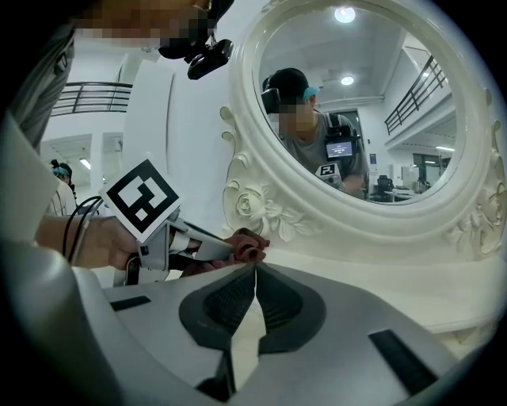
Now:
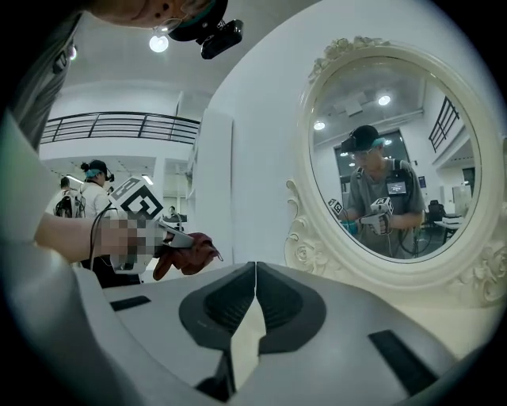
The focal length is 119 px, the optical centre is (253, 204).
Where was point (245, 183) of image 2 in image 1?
[181, 137]
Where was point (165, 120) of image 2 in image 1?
[105, 89]
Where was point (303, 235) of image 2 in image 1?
[245, 179]
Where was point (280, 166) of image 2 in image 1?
[217, 103]
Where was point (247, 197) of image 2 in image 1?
[183, 153]
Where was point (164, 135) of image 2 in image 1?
[102, 106]
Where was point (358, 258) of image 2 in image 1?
[330, 197]
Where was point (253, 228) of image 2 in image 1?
[191, 191]
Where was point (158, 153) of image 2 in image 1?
[95, 128]
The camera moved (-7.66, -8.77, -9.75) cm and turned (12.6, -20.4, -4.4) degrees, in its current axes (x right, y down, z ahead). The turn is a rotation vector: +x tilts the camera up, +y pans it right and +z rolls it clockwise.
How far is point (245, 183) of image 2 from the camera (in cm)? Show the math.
In image 1: (181, 137)
Lens distortion: too large to triangulate
Depth ~ 70.5 cm
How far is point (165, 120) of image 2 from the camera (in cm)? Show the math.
In image 1: (105, 89)
Lens distortion: too large to triangulate
Depth ~ 271.3 cm
